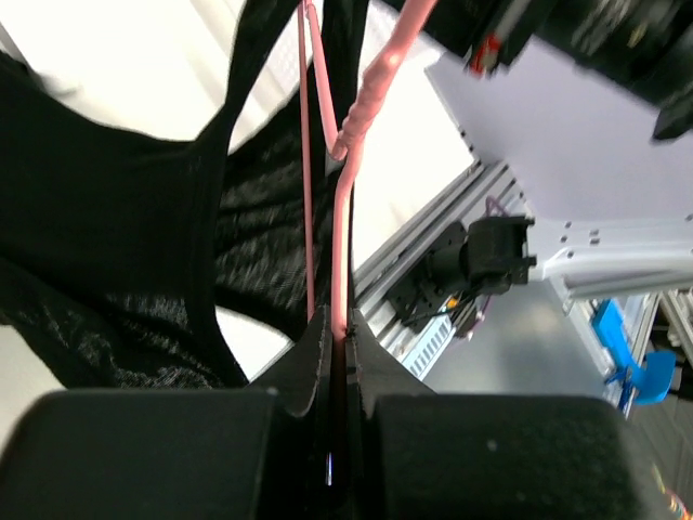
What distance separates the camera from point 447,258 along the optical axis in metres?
0.543

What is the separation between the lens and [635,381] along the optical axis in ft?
3.030

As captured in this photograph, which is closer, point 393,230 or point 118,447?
point 118,447

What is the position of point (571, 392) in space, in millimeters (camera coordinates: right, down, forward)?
(414, 239, 776)

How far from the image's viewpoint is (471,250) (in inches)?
19.68

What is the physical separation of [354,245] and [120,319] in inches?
11.16

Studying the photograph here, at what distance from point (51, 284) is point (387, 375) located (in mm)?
311

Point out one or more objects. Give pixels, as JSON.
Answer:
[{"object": "wire", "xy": [344, 206]}]

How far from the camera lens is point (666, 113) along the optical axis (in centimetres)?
22.2

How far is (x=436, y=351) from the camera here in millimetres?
569

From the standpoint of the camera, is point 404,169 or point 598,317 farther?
point 598,317

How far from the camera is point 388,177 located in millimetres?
588

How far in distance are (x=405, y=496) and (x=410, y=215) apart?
58.5cm

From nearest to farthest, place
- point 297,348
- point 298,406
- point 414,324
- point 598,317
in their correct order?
point 298,406 → point 297,348 → point 414,324 → point 598,317

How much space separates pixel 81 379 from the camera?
299 mm

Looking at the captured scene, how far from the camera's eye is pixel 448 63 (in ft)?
2.398

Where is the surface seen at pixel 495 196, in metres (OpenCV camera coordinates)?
(0.261, -0.120, 0.748)

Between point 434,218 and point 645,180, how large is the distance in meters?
0.357
